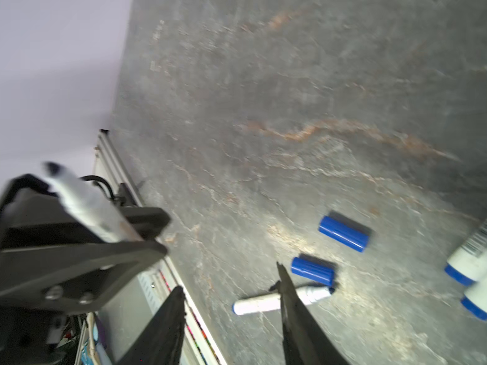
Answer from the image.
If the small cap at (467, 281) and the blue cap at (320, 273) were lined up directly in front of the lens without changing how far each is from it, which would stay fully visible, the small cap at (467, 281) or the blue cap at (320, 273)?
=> The small cap
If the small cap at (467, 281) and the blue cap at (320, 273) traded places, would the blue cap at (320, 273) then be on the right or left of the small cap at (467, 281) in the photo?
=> Right
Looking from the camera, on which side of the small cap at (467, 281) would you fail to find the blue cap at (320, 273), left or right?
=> Right
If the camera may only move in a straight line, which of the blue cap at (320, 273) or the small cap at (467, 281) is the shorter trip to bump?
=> The small cap
